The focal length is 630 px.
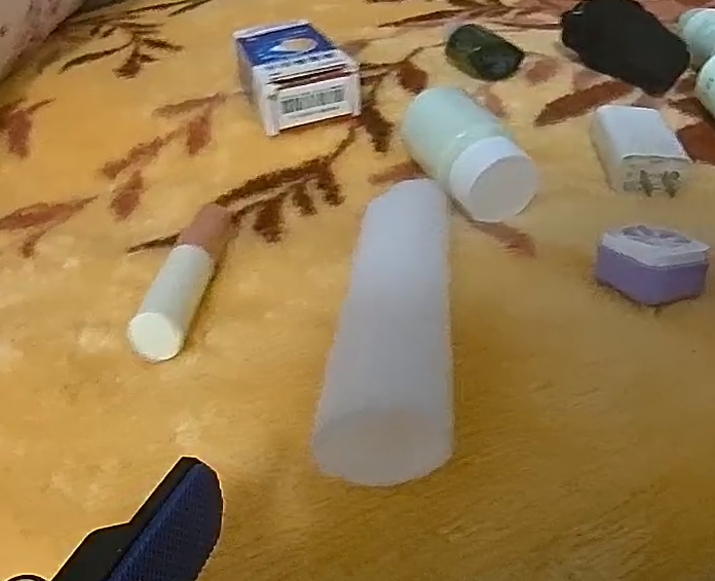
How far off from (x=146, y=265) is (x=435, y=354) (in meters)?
0.139

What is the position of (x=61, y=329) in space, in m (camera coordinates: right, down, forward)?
(-0.107, 0.014, 0.209)

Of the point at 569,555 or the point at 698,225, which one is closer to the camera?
the point at 569,555

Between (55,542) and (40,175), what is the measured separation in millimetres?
256

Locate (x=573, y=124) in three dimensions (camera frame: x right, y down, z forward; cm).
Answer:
(11.8, -9.3, 32.9)

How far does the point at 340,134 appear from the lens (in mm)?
326

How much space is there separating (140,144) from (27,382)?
193 millimetres

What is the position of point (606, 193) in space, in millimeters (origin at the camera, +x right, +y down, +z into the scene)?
(115, -46, 277)

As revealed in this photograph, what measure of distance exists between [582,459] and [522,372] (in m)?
0.032

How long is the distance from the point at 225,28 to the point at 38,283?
0.332 meters

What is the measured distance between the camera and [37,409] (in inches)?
6.97

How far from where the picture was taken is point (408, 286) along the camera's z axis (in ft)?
0.559

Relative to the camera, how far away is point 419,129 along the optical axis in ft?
0.929

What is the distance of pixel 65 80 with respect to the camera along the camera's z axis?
41.2 centimetres

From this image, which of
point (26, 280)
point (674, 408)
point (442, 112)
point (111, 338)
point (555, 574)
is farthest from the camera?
point (442, 112)

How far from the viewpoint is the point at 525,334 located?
18.0cm

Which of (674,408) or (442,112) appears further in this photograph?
(442,112)

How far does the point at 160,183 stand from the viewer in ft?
1.020

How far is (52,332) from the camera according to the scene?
8.22 inches

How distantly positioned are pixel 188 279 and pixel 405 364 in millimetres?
95

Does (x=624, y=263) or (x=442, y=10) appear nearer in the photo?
(x=624, y=263)

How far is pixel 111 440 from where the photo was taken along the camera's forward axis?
0.555 feet

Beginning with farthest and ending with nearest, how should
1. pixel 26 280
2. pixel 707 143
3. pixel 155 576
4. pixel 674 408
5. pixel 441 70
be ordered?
pixel 441 70 → pixel 707 143 → pixel 26 280 → pixel 674 408 → pixel 155 576
